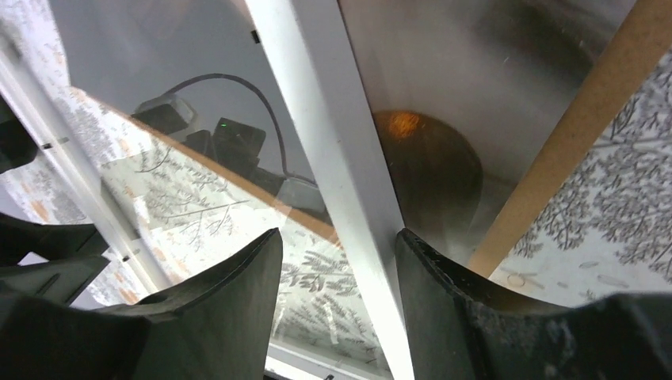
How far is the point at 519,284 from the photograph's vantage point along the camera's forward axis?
0.477ft

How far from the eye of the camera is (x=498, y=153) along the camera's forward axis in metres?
0.121

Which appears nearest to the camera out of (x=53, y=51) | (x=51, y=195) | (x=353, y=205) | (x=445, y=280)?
(x=445, y=280)

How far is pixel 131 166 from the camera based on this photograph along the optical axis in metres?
0.292

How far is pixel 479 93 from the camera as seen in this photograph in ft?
0.373

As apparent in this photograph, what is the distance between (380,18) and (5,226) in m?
0.419

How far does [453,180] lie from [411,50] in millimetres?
52

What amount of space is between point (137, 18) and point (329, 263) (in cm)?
17.4

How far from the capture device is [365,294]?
0.518 ft

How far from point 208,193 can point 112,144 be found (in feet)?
0.388

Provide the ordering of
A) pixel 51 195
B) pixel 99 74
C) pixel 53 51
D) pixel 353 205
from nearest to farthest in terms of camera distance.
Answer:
pixel 353 205
pixel 99 74
pixel 53 51
pixel 51 195

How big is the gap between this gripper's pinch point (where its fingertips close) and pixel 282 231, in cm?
7.9

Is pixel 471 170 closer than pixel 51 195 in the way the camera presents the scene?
Yes

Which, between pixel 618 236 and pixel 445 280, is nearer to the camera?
pixel 445 280

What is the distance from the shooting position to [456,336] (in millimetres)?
70

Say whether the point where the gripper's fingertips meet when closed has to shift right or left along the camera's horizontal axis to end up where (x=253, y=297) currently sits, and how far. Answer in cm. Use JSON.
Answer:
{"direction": "left", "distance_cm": 2.4}

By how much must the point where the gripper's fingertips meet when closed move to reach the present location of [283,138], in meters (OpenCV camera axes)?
(-0.027, -0.046, 0.023)

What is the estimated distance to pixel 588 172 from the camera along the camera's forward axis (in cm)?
11.0

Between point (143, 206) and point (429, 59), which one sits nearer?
point (429, 59)

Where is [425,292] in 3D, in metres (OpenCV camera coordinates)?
(0.024, 0.027, 0.094)

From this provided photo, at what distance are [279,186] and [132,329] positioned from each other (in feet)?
0.494

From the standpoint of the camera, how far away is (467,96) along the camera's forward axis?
11.6 cm

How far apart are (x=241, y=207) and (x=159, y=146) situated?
0.081m

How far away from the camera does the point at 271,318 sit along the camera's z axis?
0.126 m

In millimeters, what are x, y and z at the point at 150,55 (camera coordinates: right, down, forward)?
(-107, -79, 193)

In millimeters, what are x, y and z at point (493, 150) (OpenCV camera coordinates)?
(55, -16, 121)

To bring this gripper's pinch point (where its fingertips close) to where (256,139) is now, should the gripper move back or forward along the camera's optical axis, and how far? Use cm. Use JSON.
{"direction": "forward", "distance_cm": 3.4}
